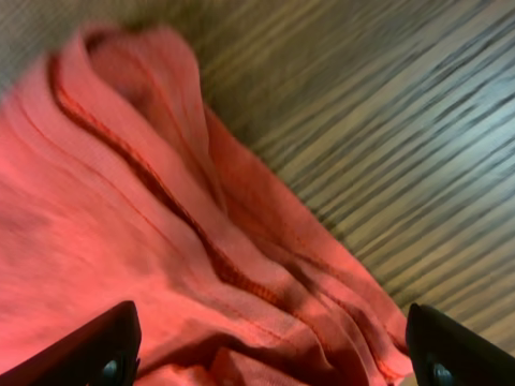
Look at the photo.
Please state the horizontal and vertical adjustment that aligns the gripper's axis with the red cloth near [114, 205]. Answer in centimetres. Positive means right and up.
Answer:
(-4.9, 2.5)
